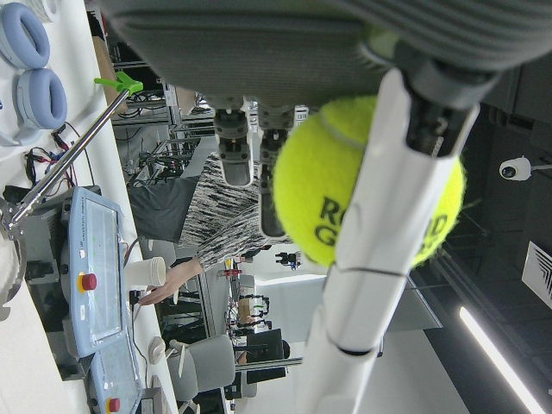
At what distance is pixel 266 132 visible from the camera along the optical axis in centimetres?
17.3

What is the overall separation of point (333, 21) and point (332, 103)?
0.075ft

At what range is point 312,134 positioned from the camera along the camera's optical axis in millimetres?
96

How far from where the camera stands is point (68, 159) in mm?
685

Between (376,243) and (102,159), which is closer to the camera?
(376,243)

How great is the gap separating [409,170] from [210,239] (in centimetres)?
135.0

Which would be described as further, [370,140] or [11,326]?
[11,326]

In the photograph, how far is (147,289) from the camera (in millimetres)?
1315

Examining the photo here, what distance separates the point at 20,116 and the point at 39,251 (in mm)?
223

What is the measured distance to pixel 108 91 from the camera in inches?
47.99

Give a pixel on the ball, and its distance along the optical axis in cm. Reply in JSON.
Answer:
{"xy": [310, 190], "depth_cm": 9.9}

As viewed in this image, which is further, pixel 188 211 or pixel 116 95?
pixel 188 211

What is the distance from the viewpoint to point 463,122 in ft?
0.23

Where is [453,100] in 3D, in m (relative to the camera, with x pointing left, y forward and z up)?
(-0.030, 0.069, 0.018)

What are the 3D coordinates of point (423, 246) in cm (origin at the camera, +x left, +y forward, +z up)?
(-3.8, 10.4, -1.1)

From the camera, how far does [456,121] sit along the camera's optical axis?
0.234 ft

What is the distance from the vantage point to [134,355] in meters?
1.08

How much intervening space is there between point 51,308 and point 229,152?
679 millimetres
